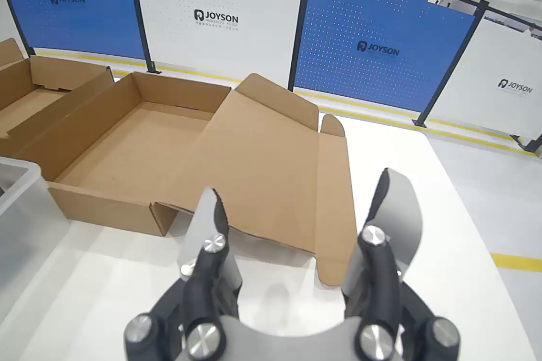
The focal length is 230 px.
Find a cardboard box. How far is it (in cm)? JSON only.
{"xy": [134, 155], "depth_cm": 38.3}
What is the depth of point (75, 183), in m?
0.325
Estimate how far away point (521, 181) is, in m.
1.939
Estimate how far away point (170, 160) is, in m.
0.387
